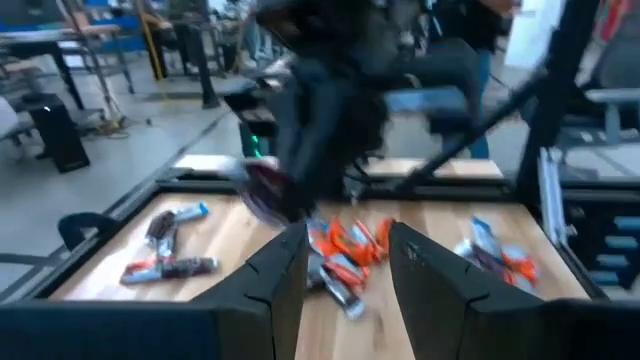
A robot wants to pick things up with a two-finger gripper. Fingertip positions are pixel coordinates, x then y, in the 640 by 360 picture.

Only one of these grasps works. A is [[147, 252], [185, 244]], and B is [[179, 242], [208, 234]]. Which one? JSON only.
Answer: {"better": "A", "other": "misses"}

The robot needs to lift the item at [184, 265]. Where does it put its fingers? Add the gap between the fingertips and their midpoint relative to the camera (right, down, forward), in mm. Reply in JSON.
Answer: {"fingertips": [[151, 249], [182, 241]], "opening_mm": 48, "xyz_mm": [-258, 105, 537]}

